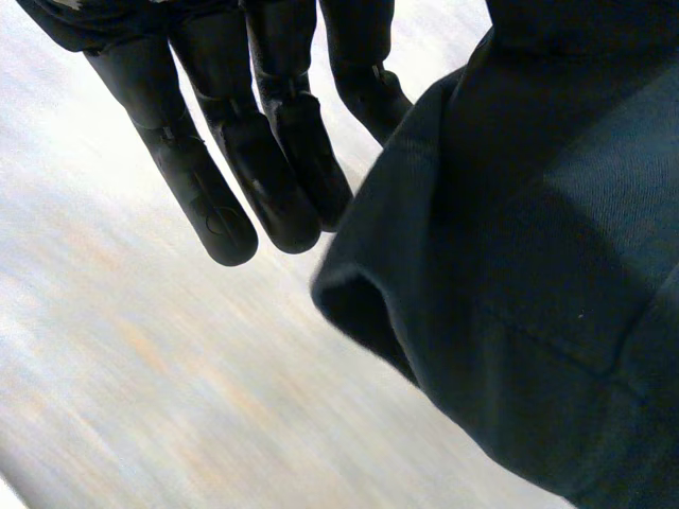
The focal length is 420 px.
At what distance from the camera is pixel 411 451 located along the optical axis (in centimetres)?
54.5

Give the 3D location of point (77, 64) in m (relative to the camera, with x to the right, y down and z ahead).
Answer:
(-0.382, -0.282, 0.600)

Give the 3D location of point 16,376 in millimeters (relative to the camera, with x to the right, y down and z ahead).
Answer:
(-447, 165, 570)

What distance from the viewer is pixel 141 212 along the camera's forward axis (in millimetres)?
599

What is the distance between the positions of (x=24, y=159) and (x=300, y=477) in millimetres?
590

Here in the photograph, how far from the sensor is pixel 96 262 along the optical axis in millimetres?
600

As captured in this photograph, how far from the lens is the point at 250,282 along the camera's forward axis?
1.906ft

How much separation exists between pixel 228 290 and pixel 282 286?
0.077 m

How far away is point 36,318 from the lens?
1.904 ft

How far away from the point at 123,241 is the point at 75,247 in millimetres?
70

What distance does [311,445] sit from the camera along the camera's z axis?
21.70 inches

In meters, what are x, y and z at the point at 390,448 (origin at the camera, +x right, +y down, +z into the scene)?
(0.067, 0.251, 0.547)

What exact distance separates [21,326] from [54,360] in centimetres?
6.5

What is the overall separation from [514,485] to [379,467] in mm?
177

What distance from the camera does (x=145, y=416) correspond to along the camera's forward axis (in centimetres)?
57.2

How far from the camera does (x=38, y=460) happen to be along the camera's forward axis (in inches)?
22.15

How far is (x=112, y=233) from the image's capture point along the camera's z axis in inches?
23.68

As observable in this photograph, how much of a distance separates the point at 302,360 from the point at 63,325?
0.347 m
